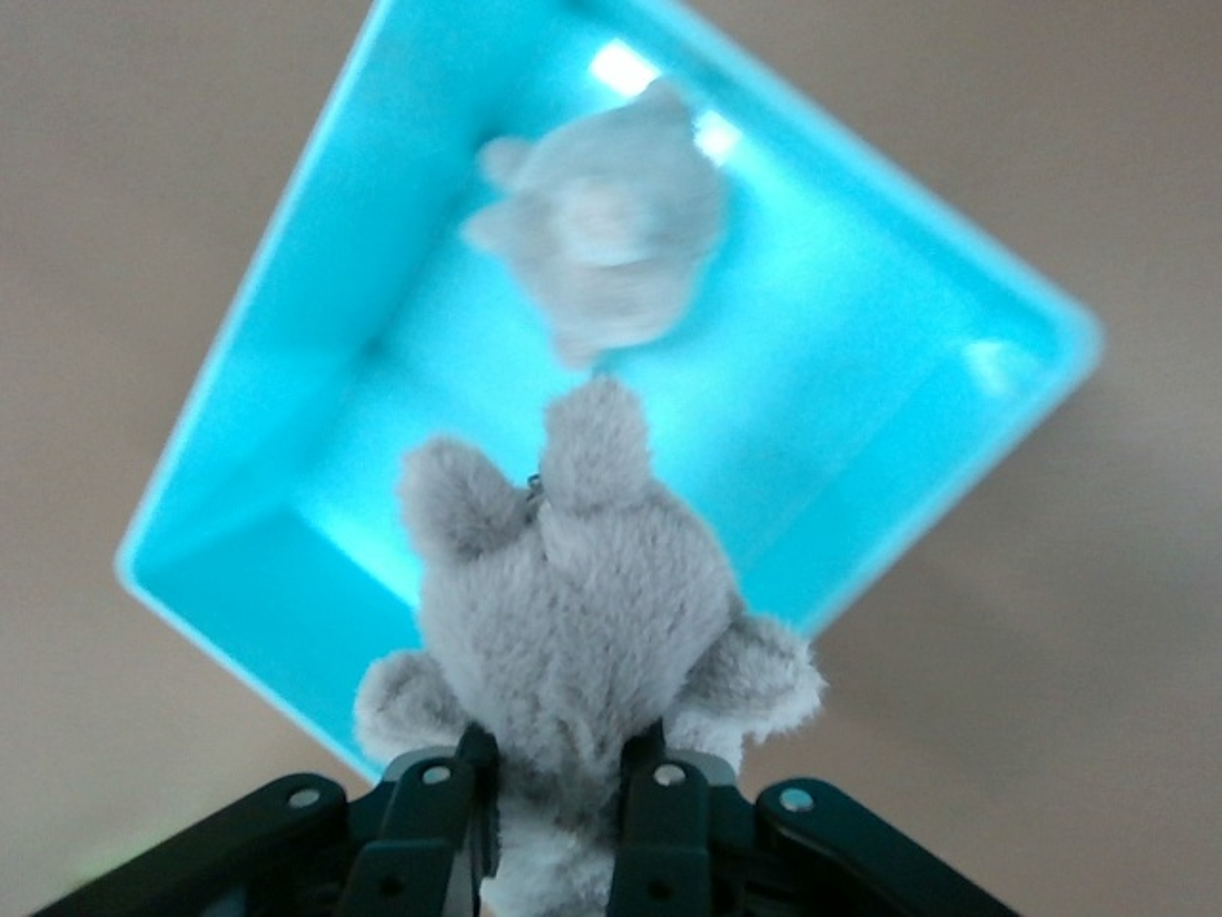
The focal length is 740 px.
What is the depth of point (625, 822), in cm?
10.5
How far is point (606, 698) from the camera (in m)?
0.124
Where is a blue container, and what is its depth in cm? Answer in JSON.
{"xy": [863, 354], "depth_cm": 32.5}
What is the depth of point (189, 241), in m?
0.386
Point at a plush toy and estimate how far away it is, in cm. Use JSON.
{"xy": [604, 228], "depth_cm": 23.7}
